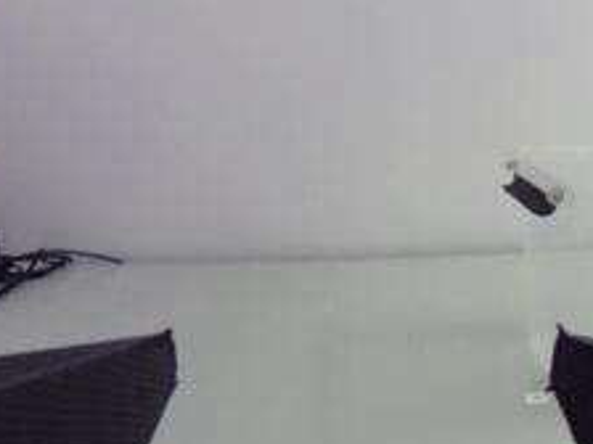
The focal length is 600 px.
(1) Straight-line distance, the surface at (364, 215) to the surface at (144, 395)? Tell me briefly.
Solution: Around 71.1 cm, point to point.
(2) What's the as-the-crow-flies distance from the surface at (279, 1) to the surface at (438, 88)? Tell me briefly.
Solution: My estimate is 23.4 cm.
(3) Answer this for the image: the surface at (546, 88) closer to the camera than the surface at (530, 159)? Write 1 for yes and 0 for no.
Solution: 0
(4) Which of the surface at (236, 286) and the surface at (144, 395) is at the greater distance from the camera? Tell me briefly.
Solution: That's the surface at (236, 286).
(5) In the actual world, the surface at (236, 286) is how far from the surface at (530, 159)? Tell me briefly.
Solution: They're about 38.7 cm apart.
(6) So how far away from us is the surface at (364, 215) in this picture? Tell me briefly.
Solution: Looks like 79.6 cm.
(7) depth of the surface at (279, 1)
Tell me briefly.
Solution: Estimated at 73.0 cm.
